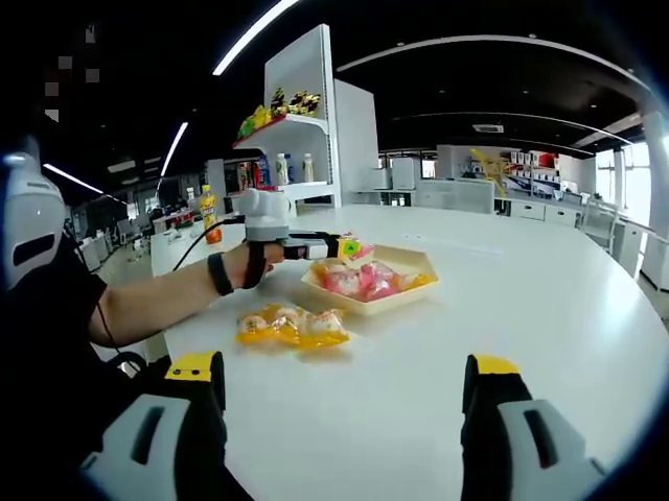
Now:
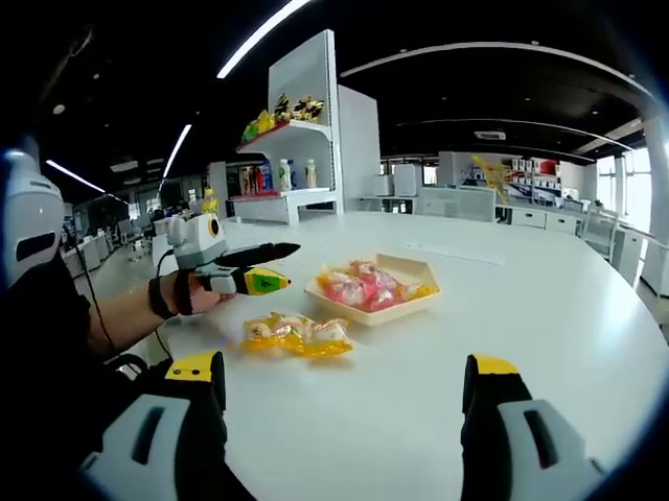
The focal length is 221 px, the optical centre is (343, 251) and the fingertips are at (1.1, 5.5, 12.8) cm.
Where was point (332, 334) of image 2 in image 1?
[328, 325]
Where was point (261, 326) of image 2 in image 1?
[256, 318]
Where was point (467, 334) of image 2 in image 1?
[466, 324]
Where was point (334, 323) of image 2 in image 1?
[329, 314]
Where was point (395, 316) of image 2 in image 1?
[392, 306]
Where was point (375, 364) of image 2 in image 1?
[372, 355]
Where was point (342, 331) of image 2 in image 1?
[338, 321]
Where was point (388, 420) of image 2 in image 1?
[385, 413]
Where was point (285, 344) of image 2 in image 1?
[281, 336]
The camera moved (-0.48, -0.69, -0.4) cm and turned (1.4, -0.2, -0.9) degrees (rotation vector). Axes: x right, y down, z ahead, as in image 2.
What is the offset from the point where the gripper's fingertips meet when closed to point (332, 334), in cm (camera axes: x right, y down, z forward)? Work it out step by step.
In image 1: (328, 325)
Lens distortion: small
With the camera's turn undone = (328, 325) rotated by (-1.4, 0.2, 0.9) degrees = (327, 331)
Parallax in x = 327 - 332 = -5 px, too small to triangulate
Depth by eye ~ 23.1 cm
Right of the camera ~ -1.2 cm
Down from the camera ~ 9.2 cm
Offset = (right, down, depth) - fingertips = (-1.2, 9.2, 23.1) - (1.1, 5.5, 12.8) = (-2.3, 3.7, 10.3) cm
Is that point where the fingertips would close? no
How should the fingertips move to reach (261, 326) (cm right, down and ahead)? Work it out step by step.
In image 1: (256, 318)
Lens distortion: small
With the camera's turn undone = (256, 318) rotated by (-1.4, 0.2, 0.9) degrees = (255, 322)
Parallax in x = 255 - 261 = -6 px, too small to triangulate
Depth by eye ~ 24.8 cm
Right of the camera ~ -10.1 cm
Down from the camera ~ 9.2 cm
Offset = (right, down, depth) - fingertips = (-10.1, 9.2, 24.8) - (1.1, 5.5, 12.8) = (-11.2, 3.7, 12.0) cm
Is that point where the fingertips would close? no
